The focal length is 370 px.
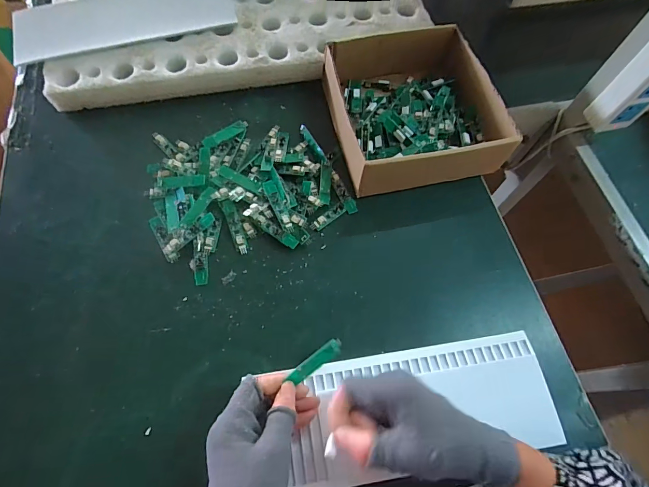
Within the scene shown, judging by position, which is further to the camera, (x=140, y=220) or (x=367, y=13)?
(x=367, y=13)

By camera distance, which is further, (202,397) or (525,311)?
(525,311)

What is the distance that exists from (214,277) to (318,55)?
340 mm

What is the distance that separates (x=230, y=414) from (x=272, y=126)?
14.22 inches

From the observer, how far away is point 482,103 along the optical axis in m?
0.472

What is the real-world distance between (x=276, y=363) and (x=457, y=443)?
0.598 ft

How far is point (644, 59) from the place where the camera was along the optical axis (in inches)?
15.98

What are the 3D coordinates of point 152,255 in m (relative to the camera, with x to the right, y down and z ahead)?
(-0.197, 0.013, 0.420)

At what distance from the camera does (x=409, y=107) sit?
1.617 ft

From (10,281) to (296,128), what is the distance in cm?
38.1

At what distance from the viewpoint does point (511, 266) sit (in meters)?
0.430

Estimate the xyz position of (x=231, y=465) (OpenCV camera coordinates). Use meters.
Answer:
(-0.072, 0.172, 0.284)

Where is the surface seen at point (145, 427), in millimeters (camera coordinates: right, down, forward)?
(-170, 175, 349)

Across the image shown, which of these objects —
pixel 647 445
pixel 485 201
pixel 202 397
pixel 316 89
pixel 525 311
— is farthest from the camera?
pixel 647 445

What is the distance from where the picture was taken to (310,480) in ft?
1.093

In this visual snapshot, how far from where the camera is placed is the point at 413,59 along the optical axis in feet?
1.729

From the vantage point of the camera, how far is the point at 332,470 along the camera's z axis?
0.335m

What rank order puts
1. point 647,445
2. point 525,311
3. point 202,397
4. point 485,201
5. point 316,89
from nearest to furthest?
point 202,397 → point 525,311 → point 485,201 → point 316,89 → point 647,445

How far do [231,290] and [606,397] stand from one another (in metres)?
1.215

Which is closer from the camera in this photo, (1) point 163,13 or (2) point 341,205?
(2) point 341,205

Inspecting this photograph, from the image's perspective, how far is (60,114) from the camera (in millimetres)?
505

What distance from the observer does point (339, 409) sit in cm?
30.4

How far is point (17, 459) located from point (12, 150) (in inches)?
14.43
